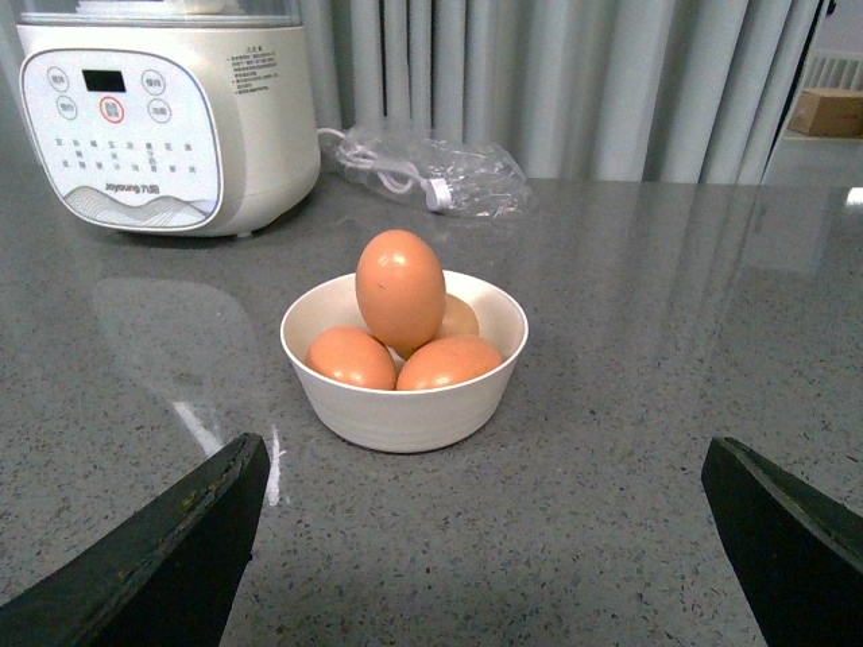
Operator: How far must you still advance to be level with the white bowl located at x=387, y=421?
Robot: 10.1 cm more.
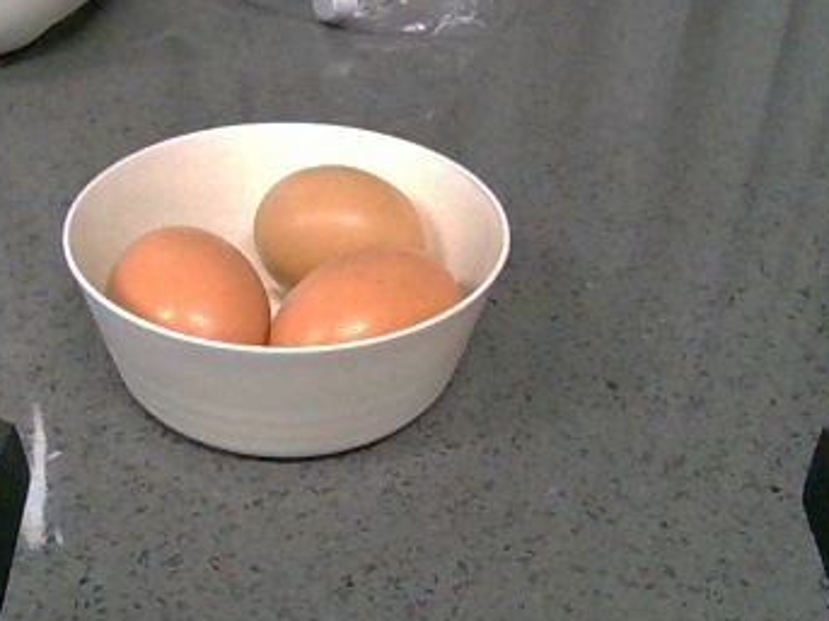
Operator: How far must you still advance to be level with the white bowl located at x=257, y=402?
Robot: 9.9 cm more.
